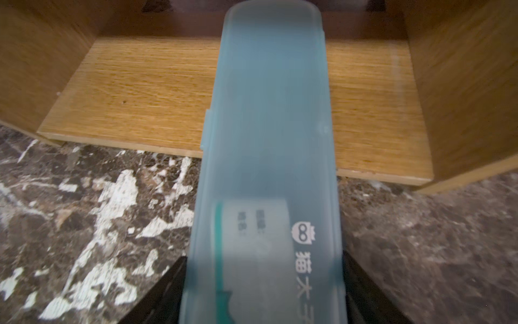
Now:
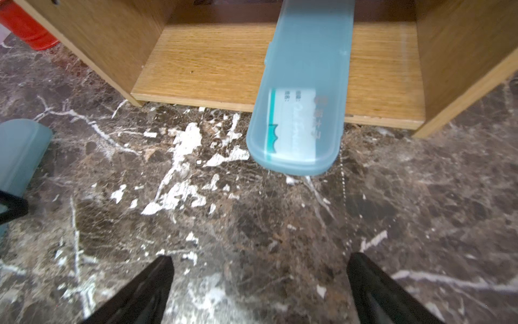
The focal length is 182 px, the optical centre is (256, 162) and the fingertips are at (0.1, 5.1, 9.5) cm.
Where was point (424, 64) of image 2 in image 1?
[425, 98]
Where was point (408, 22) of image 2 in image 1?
[398, 40]
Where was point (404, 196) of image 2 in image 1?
[410, 283]
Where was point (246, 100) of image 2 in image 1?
[195, 145]
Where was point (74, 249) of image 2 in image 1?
out of view
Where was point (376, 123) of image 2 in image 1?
[368, 177]
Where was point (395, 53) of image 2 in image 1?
[386, 81]
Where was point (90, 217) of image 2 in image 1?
out of view
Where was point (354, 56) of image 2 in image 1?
[334, 84]
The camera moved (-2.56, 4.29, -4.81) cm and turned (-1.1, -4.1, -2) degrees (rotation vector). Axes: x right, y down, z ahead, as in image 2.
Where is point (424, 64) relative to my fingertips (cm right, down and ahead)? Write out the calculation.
In image 1: (425, 98)
Lens distortion: small, but non-square pixels can throw off triangulation
Estimated depth ≈ 16.1 cm
Right of the camera ≈ 15.0 cm
Down from the camera ≈ -8.1 cm
Offset = (right, down, depth) − fingertips = (15.0, -8.1, 16.1) − (0.1, 5.1, 9.5) = (14.9, -13.2, 6.6) cm
Between the fingers? no
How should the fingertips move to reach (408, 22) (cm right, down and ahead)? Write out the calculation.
In image 1: (398, 40)
Lens distortion: small
With the camera's turn undone = (398, 40) rotated by (1.1, 4.1, 2) degrees = (427, 33)
Shift in x = 427 − 408 = 19 px
Pixels from centre = 427 − 256 = 171 px
Depth = (focal length × move right − pixels from centre × move ahead) ÷ shift = (182 × (-2.56) − 171 × (-4.81)) ÷ 19 = (-465.92 − (-822.51)) ÷ 19 = 356.59 ÷ 19 = 18.8 cm
Right of the camera ≈ 15.8 cm
Down from the camera ≈ -13.6 cm
Offset = (right, down, depth) − fingertips = (15.8, -13.6, 18.8) − (0.1, 5.1, 9.5) = (15.7, -18.7, 9.3) cm
Between the fingers? no
